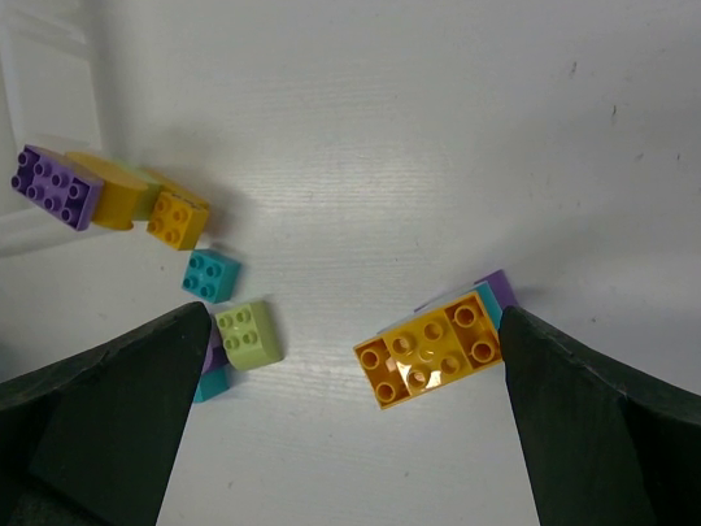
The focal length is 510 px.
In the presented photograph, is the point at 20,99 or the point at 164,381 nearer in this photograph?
the point at 164,381

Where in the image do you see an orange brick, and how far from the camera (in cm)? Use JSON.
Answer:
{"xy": [427, 350], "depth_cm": 22.2}

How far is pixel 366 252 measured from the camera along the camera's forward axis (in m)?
0.350

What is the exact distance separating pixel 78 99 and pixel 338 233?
24.0 centimetres

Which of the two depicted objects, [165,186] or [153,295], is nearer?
[165,186]

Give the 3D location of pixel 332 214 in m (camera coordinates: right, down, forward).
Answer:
(-0.012, -0.034, 0.357)

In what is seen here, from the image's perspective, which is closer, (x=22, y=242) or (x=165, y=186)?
(x=165, y=186)

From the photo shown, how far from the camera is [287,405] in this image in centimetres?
38.1

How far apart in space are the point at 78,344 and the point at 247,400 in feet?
0.566

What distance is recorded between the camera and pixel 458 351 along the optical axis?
0.218 meters

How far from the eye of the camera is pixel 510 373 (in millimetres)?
137

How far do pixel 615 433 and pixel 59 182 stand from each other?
1.113 feet

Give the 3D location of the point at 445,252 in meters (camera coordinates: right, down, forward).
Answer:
(0.062, -0.007, 0.331)

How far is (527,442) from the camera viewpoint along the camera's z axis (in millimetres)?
121

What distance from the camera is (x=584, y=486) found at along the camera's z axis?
89 millimetres

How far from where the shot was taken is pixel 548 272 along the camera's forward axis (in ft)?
1.011

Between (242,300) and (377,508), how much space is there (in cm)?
17.8

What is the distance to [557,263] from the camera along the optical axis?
30.6cm
